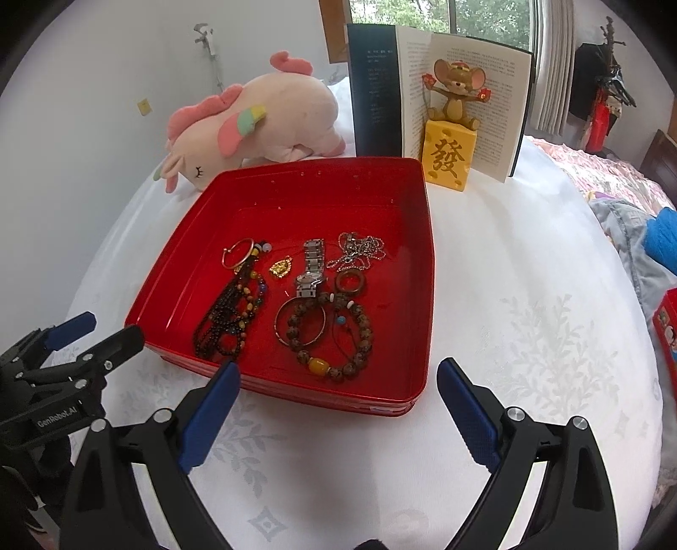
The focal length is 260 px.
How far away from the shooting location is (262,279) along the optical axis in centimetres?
25.8

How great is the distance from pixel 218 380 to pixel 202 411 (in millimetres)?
17

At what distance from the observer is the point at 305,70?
293 mm

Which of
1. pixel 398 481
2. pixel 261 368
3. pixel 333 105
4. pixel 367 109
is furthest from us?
pixel 333 105

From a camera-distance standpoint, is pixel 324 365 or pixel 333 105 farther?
pixel 333 105

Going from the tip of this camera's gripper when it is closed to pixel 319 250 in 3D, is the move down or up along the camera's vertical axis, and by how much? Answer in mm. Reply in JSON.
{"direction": "up", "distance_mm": 74}

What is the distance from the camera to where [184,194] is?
0.41 m

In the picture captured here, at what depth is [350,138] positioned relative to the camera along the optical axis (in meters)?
0.41

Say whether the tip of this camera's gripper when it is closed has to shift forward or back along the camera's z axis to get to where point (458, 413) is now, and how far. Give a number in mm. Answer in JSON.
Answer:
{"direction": "back", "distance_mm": 43}

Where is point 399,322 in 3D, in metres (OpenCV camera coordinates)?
(0.052, 0.028, 0.214)

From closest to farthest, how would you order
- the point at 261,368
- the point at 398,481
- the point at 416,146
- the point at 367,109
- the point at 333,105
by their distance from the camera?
the point at 398,481, the point at 261,368, the point at 367,109, the point at 416,146, the point at 333,105

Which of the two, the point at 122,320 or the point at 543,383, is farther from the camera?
the point at 122,320

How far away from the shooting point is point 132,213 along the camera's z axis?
43.4 centimetres

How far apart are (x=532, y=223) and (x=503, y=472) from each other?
0.32 m

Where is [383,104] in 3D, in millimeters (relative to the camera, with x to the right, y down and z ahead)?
(55, -225, 257)

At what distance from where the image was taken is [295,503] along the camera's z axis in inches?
5.62

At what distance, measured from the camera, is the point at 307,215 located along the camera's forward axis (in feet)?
1.01

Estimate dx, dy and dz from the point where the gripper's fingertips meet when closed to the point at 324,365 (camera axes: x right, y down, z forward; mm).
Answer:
(-11, 23, 65)

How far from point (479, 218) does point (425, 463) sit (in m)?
0.27

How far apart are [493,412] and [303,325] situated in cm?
17.6

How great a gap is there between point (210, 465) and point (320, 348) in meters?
0.15

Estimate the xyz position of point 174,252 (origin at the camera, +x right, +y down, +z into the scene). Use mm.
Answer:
(-173, -38, 235)

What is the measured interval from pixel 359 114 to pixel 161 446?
1.111 ft

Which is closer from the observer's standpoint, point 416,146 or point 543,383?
point 543,383

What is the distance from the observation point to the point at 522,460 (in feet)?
0.15

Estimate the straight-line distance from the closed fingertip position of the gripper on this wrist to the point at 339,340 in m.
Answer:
0.08

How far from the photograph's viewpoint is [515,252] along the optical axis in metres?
0.23
